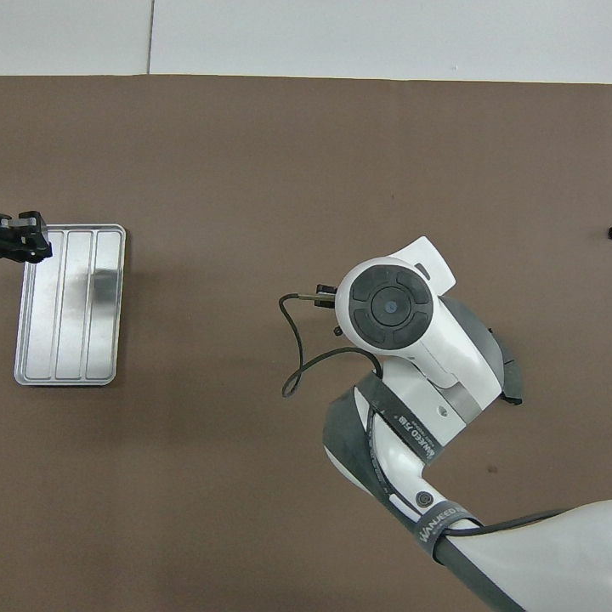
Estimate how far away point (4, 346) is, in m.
0.86
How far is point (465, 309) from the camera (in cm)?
52.8
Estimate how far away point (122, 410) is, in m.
0.85
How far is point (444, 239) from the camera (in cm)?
89.5
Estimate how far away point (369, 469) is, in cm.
49.6
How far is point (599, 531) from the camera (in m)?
0.39
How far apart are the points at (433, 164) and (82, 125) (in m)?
0.56
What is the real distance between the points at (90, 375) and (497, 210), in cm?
65.5
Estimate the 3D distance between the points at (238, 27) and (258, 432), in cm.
64.2
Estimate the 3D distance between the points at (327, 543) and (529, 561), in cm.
49.5
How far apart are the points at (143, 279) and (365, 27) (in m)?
0.53
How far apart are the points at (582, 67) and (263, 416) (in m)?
0.74
